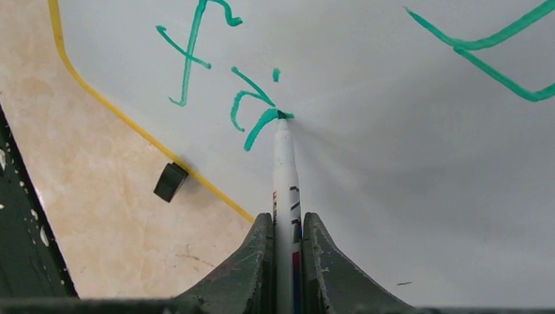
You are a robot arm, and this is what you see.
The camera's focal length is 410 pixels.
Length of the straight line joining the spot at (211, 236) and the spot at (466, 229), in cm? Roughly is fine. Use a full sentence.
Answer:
The spot at (466, 229) lies at a distance from the spot at (211, 236) of about 18 centimeters.
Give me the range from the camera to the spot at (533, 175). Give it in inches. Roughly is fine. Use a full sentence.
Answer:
From where the picture was taken, the spot at (533, 175) is about 5 inches away.
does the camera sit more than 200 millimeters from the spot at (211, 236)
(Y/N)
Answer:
Y
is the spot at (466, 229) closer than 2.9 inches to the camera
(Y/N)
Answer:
N
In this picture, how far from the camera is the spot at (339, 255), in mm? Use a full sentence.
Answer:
The camera sees the spot at (339, 255) at a depth of 97 millimeters.
